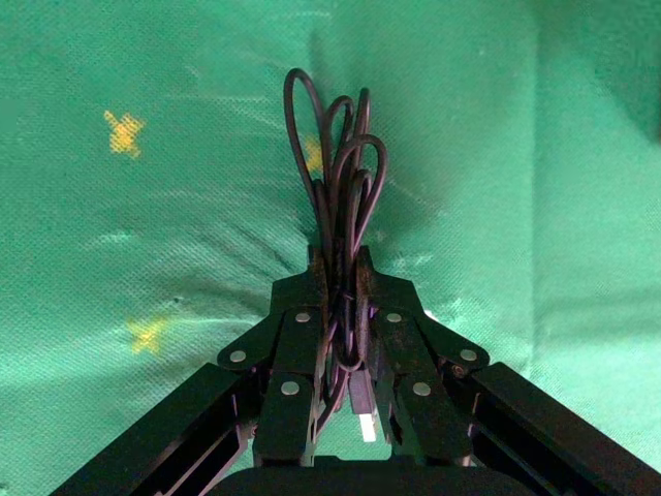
Prompt: The spot at pixel <234, 400> — depth? Use cm. Use a full sentence.
Response: The spot at pixel <234, 400> has a depth from the camera of 9.3 cm.

Prompt: Depth-wise, which is further back, the spot at pixel <514, 453> or the spot at pixel <455, 45>? Use a full sentence.
Response: Of the spot at pixel <514, 453> and the spot at pixel <455, 45>, the one sitting further away is the spot at pixel <455, 45>.

Prompt: depth from camera for the spot at pixel <309, 237>
Use cm. Use a full sentence.
Response: Seen from the camera, the spot at pixel <309, 237> lies at a depth of 16.6 cm.

Prompt: Which one is closer to the lens, the spot at pixel <495, 205> or the spot at pixel <246, 359>, in this image? Use a full sentence.
Response: The nearer to the camera, of the spot at pixel <495, 205> and the spot at pixel <246, 359>, is the spot at pixel <246, 359>.

Prompt: What distance separates the spot at pixel <494, 80> from the camera? Use cm. Use a full sentence.
Response: The spot at pixel <494, 80> sits 18.0 cm from the camera.

